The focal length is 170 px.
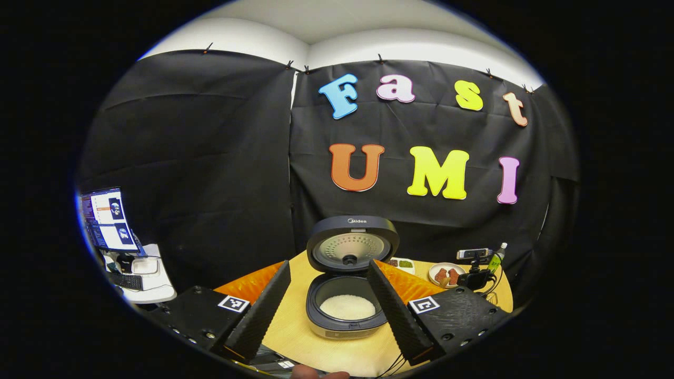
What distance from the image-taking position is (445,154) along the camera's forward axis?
715 millimetres

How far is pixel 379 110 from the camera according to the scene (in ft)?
2.735

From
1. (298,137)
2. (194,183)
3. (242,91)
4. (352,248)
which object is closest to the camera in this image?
(352,248)

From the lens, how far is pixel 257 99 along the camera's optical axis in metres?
0.790

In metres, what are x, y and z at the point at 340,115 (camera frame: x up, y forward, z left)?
(0.533, 0.941, -0.034)

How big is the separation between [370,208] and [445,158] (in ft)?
1.689

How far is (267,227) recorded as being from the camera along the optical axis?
99.0cm

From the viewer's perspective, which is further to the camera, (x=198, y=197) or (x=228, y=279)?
(x=228, y=279)

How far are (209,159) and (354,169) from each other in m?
0.796

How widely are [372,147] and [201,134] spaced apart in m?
0.918

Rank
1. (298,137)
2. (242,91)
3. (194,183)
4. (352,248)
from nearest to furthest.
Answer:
(352,248) → (194,183) → (242,91) → (298,137)

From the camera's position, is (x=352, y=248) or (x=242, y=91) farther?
(x=242, y=91)

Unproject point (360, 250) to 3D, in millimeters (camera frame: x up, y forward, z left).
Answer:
(-172, 405, -64)

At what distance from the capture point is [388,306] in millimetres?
83

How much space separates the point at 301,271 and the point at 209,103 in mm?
1027

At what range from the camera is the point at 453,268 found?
541 millimetres

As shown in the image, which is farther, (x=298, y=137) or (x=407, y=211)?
(x=298, y=137)

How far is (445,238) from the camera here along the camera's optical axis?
735mm

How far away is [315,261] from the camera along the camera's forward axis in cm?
41.3

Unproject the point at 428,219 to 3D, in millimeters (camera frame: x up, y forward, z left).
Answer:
(-168, 785, -497)

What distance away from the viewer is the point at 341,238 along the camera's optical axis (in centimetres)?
37.1

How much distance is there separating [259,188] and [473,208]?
3.960 feet

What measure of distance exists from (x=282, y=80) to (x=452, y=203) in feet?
4.510
